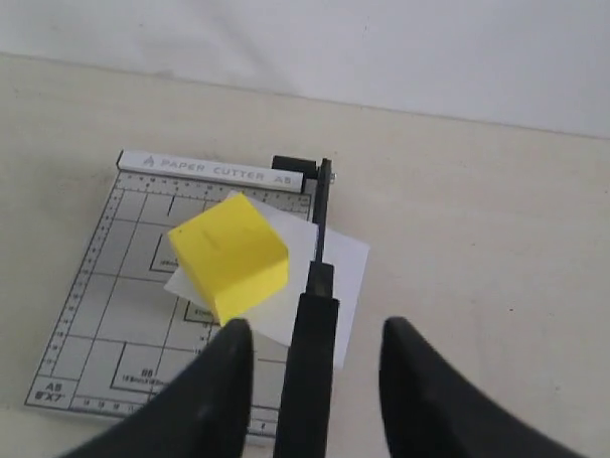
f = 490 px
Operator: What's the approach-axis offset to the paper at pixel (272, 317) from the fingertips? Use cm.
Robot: Along the gripper's pointing direction, the paper at pixel (272, 317) lies ahead of the fingertips by 22.2 cm.
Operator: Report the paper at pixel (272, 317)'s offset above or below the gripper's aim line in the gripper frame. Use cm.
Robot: The up/down offset of the paper at pixel (272, 317) from the tool axis, in the gripper's own frame, is 12.7 cm down.
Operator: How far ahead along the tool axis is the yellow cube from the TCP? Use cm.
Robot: Looking down the gripper's axis, the fingertips are behind the yellow cube by 20.0 cm.
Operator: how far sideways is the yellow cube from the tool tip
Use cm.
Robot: In the left-right direction, the yellow cube is displaced from the claw by 5.5 cm to the left.
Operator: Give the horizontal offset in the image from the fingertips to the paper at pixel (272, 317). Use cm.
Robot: Compared with the fingertips, the paper at pixel (272, 317) sits off to the side by 3.3 cm to the left.
